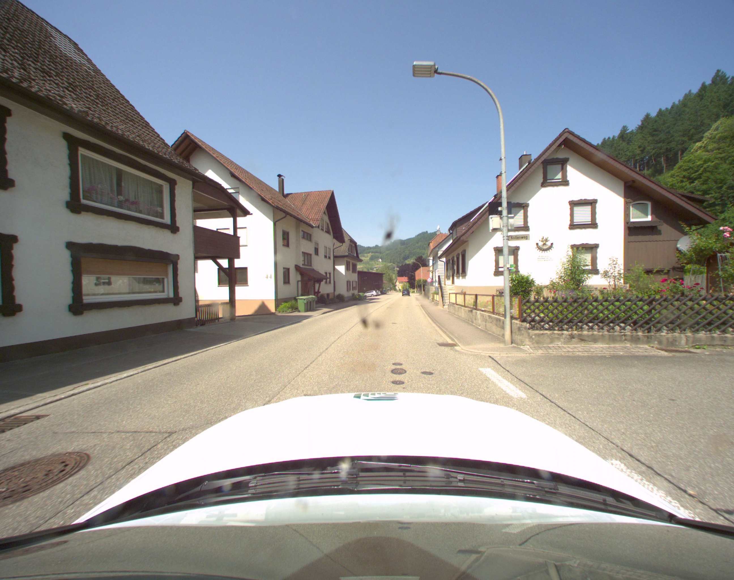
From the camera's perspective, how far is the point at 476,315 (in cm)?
1079

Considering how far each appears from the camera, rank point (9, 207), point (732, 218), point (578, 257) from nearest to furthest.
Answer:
point (9, 207), point (578, 257), point (732, 218)

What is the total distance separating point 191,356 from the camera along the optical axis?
6763mm

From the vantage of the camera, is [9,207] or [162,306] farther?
[162,306]

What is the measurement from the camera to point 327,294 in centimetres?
2920

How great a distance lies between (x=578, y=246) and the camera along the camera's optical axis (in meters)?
15.4

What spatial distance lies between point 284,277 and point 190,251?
12861 mm

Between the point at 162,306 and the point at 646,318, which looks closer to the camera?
the point at 646,318

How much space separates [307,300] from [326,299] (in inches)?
296

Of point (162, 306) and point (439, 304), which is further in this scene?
point (439, 304)

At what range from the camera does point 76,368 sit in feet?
18.1

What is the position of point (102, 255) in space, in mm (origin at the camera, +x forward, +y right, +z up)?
(7550, -7417, 903)

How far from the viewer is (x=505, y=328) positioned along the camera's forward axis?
7.17 m

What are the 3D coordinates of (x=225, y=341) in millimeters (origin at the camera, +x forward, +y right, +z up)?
(8658, -4632, -1669)

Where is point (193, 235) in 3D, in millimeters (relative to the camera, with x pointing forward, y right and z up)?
(10664, -6947, 2033)

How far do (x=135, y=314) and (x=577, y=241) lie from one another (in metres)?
20.4

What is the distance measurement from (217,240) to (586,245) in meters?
19.0

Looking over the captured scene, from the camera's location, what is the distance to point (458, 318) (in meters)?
13.5

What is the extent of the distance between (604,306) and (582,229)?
11000 mm

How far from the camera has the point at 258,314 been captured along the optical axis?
1894 centimetres

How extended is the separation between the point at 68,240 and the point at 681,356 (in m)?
13.7

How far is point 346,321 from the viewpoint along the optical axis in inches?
544

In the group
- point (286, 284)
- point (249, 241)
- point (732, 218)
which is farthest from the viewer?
point (732, 218)
